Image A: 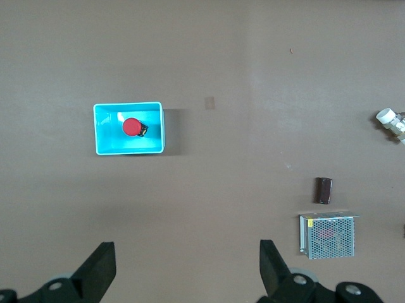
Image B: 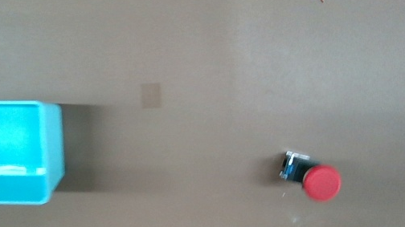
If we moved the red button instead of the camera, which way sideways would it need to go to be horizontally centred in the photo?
Left.
